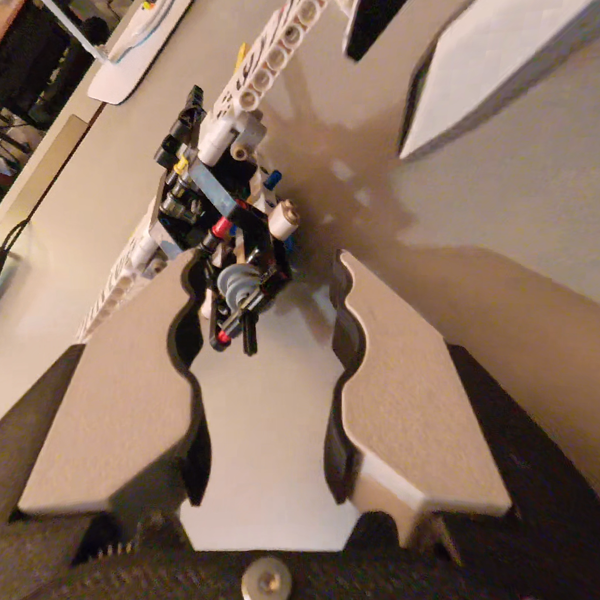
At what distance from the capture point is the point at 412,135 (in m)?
0.103

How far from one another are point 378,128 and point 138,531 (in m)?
0.194

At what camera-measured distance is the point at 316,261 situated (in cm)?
19.3

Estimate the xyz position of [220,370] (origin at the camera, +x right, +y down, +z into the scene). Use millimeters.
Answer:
(-40, 34, 201)

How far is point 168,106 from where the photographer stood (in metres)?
0.364

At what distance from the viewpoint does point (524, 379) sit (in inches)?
5.06

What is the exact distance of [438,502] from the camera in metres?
0.065

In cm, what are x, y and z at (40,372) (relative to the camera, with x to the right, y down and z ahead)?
(-20.3, 5.5, 31.2)

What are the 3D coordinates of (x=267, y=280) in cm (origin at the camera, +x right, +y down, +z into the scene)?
(-1.3, -0.7, 14.8)

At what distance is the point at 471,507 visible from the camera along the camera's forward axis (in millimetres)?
65

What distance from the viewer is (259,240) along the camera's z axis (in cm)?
15.7

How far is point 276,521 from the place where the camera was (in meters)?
0.154

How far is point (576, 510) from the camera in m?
0.065
